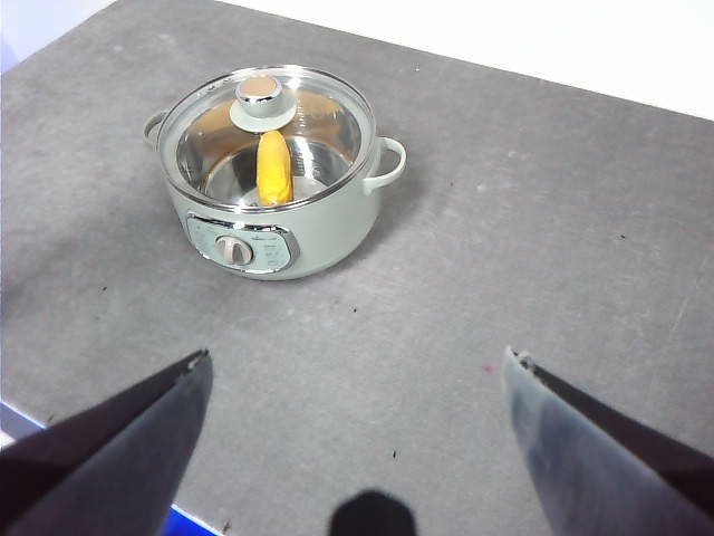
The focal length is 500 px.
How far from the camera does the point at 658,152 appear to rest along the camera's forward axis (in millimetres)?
707

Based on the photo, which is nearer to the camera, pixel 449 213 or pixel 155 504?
pixel 155 504

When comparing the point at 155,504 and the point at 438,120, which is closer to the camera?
the point at 155,504

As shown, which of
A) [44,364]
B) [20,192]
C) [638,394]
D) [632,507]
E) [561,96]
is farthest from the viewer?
[561,96]

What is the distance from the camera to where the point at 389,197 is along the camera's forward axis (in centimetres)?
67.2

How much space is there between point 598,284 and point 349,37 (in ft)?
1.999

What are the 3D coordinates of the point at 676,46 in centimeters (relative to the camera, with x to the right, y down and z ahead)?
(42.5, -30.1, 68.8)

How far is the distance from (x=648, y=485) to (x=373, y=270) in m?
0.527

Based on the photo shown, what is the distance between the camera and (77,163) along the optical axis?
72.0cm

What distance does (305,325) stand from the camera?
0.563m

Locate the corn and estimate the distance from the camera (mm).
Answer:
[273,166], 588 mm

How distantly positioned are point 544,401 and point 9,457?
9.6 cm

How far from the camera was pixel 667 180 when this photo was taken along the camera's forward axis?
26.56 inches

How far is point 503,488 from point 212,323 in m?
0.346

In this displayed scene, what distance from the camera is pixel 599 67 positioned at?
0.762 m

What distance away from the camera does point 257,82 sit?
50.8 cm

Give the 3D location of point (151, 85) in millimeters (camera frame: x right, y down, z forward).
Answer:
(-350, -295, 824)

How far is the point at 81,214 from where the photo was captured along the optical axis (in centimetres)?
66.4
